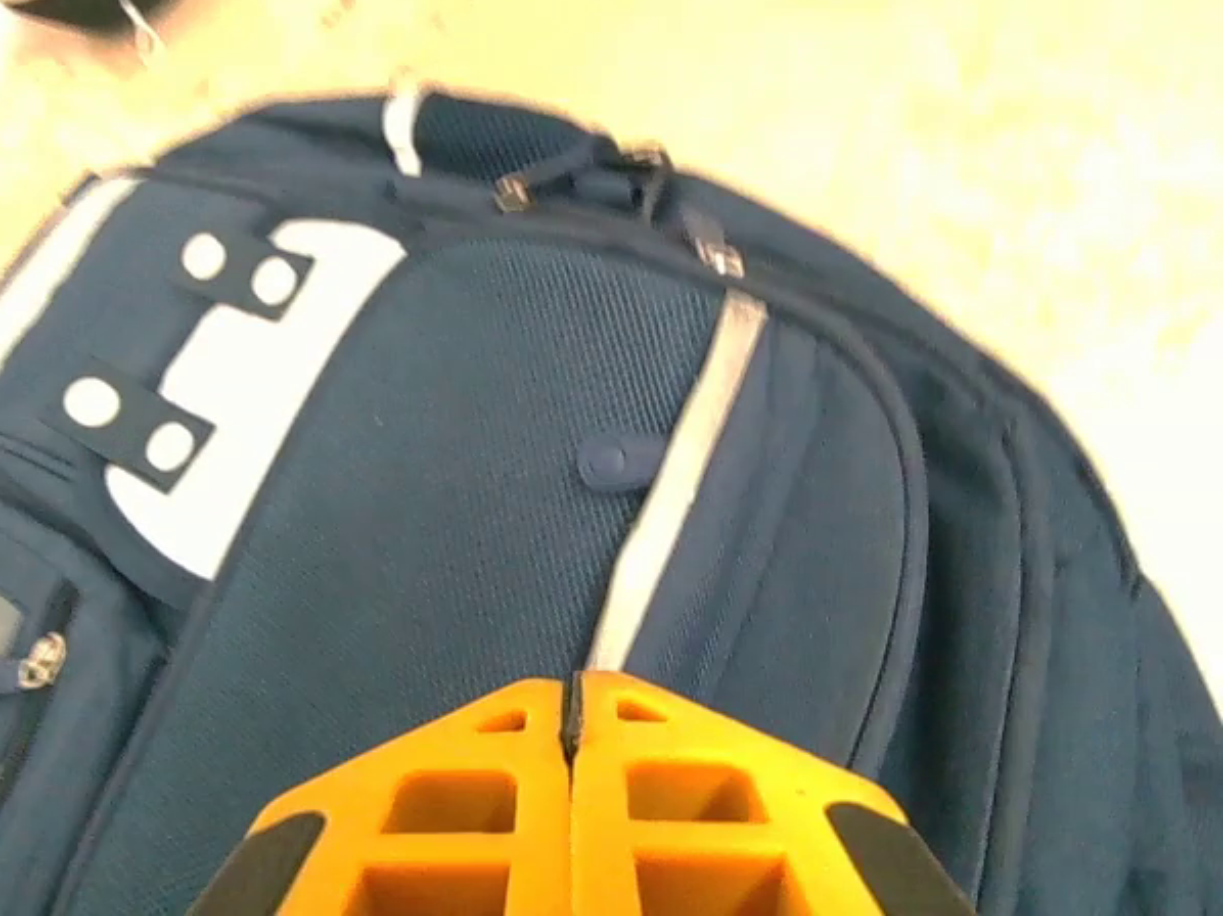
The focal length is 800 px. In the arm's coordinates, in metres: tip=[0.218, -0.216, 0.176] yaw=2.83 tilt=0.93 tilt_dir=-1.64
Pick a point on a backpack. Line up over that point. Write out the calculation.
Backpack: at (367, 414)
Spot straight below the gripper: (754, 767)
Error right in the image ≈ -0.077 m
Error up in the image ≈ 0.081 m
Image right, in the arm's axes = (cos(yaw), sin(yaw)) = (cos(2.83), sin(2.83)) = (-0.952, 0.307)
Image up, in the arm's axes = (-sin(yaw), cos(yaw)) = (-0.307, -0.952)
Move = error right · image right + error up · image up = -0.077 · (-0.952, 0.307) + 0.081 · (-0.307, -0.952) = (0.048, -0.101) m
Target = tip + move = (0.218, -0.216) + (0.048, -0.101) = (0.266, -0.317) m
Distance to move = √(0.048² + (-0.101)²) = 0.112 m
Lined up to begin with (within 0.02 m)? 0.112 ≥ 0.02, so no
